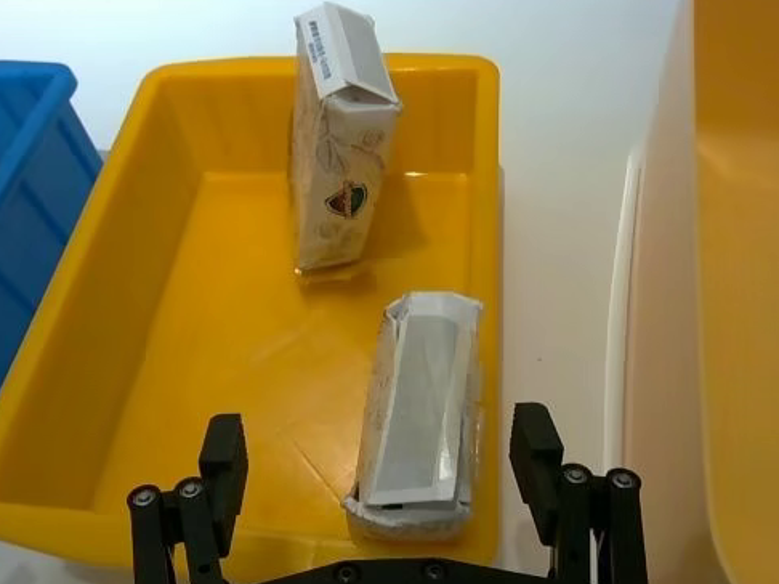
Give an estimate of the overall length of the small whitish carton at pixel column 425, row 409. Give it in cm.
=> About 7.1cm
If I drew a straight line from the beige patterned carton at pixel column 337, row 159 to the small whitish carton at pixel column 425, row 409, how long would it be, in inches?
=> About 5.3in
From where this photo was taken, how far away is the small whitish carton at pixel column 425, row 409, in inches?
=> About 6.6in
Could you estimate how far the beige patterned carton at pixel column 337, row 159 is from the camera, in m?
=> About 0.261m
